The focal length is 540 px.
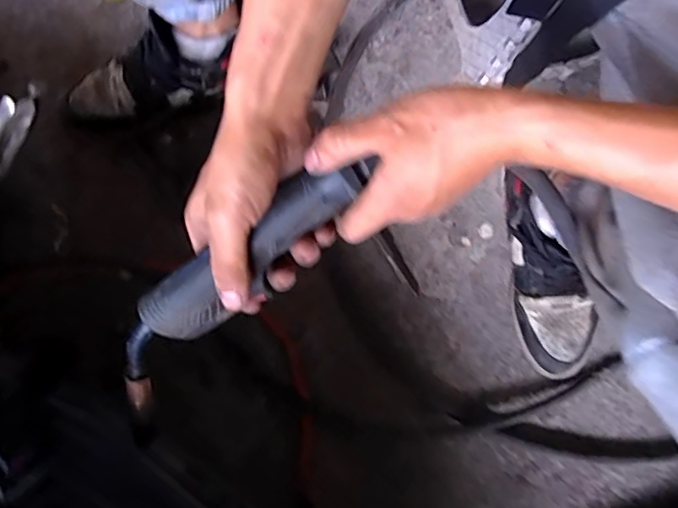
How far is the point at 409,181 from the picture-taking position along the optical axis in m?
0.299

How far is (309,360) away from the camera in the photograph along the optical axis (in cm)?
66.2

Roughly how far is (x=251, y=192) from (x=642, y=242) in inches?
9.36

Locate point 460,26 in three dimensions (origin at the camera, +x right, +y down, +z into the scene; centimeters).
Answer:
(15.6, -29.4, 66.1)

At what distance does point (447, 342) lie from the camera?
2.191 ft

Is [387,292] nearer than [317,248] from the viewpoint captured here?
No

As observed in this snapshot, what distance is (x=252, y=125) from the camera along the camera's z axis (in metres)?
0.301

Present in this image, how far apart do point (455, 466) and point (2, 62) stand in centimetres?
77.6

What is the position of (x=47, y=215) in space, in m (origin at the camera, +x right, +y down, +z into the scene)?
(-0.374, -0.051, 0.670)

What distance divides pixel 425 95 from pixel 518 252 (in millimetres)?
375

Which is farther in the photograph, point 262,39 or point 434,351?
point 434,351

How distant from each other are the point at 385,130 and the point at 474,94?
52 millimetres

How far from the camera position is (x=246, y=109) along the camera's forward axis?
300mm

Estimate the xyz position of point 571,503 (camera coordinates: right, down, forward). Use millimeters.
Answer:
(260, 275, 665)

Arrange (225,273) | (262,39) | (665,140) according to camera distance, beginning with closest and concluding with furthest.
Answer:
1. (665,140)
2. (262,39)
3. (225,273)

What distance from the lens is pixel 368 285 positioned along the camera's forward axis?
672 mm

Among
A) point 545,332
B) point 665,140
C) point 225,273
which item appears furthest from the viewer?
point 545,332

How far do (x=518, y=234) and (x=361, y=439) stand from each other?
0.969 ft

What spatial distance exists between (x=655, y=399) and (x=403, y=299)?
346mm

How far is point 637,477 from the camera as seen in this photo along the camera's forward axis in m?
0.667

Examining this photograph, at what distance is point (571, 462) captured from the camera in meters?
0.665

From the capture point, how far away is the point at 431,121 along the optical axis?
28.7 centimetres

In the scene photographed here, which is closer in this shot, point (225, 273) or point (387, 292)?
point (225, 273)
